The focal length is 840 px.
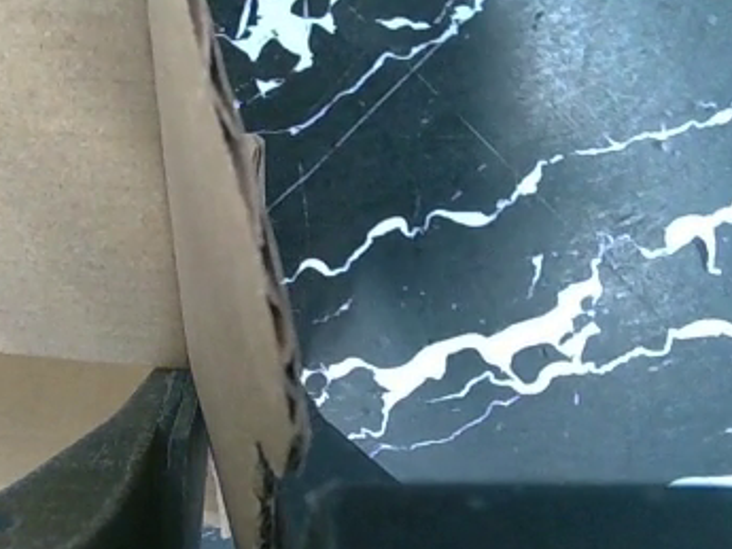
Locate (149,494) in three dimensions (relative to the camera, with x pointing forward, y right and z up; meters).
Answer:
(0.087, -0.023, -0.023)

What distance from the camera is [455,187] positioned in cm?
21.2

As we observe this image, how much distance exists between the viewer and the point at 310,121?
0.695ft

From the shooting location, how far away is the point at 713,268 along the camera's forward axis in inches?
8.28

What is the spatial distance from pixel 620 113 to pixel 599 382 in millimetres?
68

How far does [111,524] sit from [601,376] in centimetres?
17.4

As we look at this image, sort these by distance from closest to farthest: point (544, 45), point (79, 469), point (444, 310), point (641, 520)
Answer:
point (641, 520)
point (79, 469)
point (544, 45)
point (444, 310)

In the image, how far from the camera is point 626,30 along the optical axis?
0.650ft

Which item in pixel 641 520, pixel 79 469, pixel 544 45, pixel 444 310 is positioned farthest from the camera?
pixel 444 310

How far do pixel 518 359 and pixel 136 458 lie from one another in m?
0.149

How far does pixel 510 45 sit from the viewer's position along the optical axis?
202 mm

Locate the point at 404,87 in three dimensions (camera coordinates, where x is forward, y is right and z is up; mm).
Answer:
(207, 9, 46)

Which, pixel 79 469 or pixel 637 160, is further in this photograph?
pixel 637 160

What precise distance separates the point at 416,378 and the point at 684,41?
0.104 meters

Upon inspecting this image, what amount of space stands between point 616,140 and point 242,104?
0.300ft

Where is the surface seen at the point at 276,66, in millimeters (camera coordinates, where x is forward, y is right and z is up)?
(209, -23, 52)

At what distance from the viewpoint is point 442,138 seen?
0.687ft

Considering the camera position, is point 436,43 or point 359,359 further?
point 359,359

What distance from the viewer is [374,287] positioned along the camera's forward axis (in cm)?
22.2

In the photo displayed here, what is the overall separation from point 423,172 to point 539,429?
7.5 centimetres

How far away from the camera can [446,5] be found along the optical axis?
201 mm

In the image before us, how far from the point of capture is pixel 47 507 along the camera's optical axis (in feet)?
0.239
